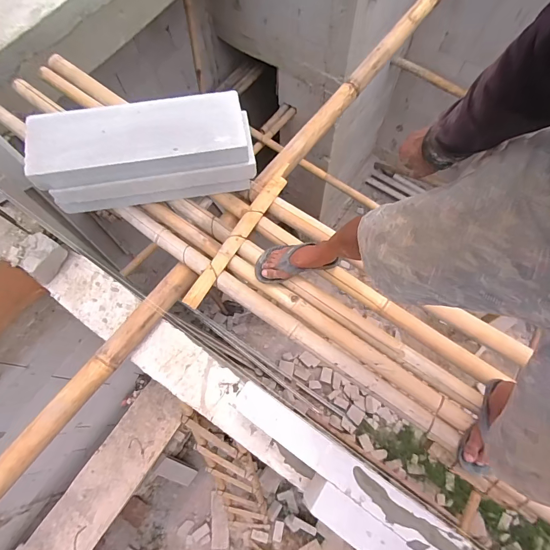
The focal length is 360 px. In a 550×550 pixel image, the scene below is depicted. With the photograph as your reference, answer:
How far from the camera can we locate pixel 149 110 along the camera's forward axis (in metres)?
0.993

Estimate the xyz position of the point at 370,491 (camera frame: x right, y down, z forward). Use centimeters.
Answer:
(21.3, 48.4, 80.2)

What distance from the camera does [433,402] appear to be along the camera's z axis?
0.961 meters

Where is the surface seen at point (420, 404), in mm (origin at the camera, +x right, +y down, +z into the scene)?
(390, 347, 963)

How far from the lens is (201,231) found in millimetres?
1143

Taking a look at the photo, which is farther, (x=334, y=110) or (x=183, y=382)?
(x=334, y=110)

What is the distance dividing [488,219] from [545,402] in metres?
0.262

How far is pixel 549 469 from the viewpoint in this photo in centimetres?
51.3

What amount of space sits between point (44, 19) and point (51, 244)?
110.5 centimetres

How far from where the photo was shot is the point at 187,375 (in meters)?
1.086

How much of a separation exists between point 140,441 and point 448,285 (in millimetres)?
2286

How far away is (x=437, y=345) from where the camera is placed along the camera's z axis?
1.035 metres

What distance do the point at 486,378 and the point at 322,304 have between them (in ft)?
1.599

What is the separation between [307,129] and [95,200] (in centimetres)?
78.7

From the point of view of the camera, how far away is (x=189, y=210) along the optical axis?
1.154 m

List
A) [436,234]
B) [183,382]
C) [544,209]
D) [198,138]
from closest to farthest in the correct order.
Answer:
[544,209], [436,234], [198,138], [183,382]

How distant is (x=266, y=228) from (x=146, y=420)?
175.9 cm

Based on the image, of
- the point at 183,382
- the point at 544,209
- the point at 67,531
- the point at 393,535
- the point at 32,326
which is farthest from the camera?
the point at 67,531

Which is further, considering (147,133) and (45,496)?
(45,496)

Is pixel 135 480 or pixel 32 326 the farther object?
pixel 135 480

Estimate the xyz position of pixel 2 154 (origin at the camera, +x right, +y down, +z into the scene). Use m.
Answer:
(-0.788, -0.348, 1.036)

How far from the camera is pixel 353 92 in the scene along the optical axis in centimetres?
140.9

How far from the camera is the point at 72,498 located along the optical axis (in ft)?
6.871
